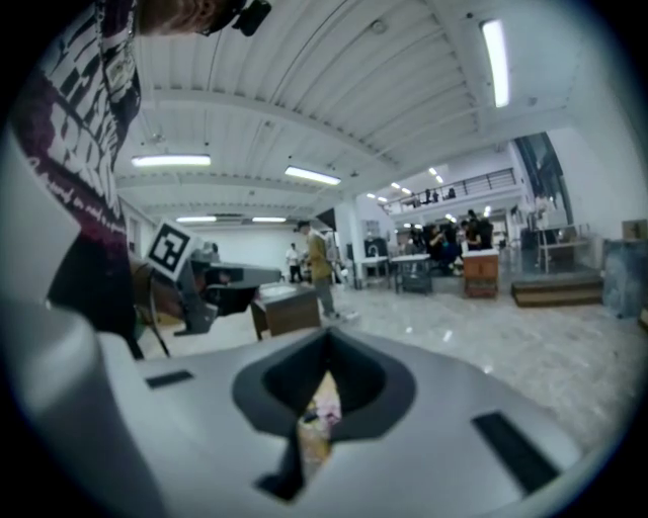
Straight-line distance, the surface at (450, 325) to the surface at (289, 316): 1.89 m.
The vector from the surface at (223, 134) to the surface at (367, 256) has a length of 4.08 m.
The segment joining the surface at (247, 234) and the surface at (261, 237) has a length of 0.55 m.
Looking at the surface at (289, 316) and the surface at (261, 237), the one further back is the surface at (261, 237).
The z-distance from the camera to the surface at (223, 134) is 1.52 m.
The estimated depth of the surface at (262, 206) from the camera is 4.67 m.
